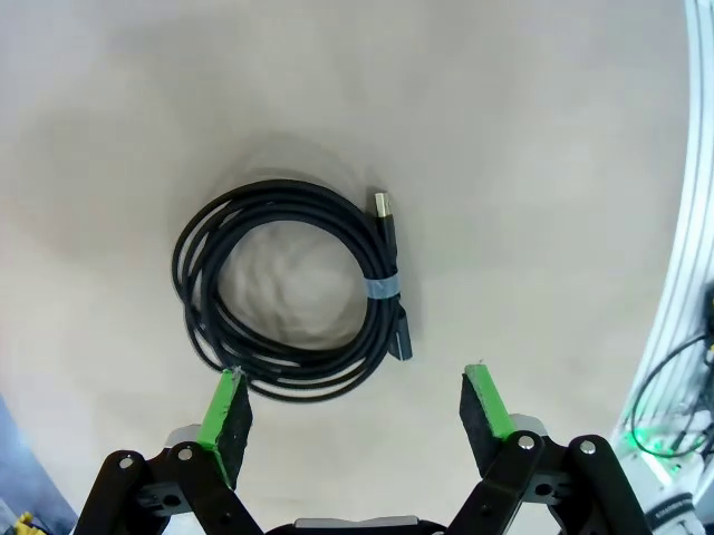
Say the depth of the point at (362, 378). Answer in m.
It's 0.229 meters away.
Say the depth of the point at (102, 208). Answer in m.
It's 0.218 meters away.
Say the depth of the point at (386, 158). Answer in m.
It's 0.206 meters away.
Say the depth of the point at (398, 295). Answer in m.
It's 0.214 meters away.
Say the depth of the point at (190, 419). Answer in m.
It's 0.282 meters away.
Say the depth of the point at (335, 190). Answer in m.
It's 0.213 meters away.
